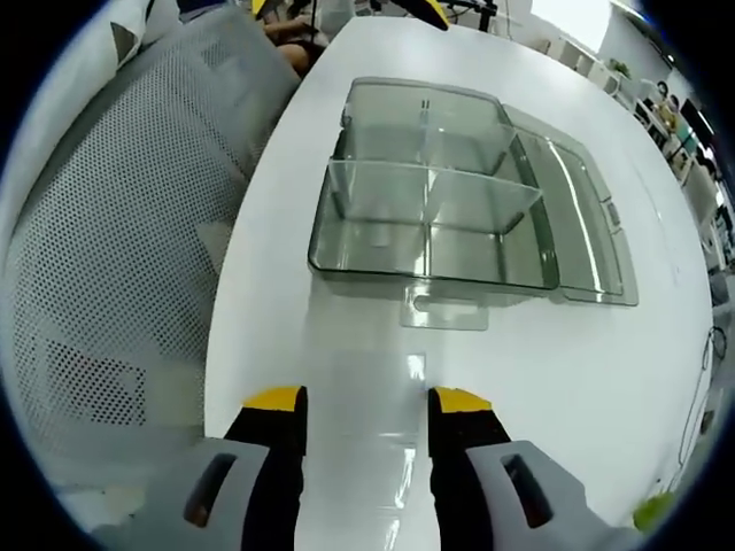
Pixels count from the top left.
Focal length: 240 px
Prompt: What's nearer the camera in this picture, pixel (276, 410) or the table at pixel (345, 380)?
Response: pixel (276, 410)

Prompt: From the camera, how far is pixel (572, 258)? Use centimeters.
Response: 11.6

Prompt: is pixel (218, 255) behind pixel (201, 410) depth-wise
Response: yes

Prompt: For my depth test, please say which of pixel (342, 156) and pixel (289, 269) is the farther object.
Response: pixel (289, 269)

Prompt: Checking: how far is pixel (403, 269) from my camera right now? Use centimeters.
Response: 14.1

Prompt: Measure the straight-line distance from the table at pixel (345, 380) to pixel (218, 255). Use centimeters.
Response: 13.3

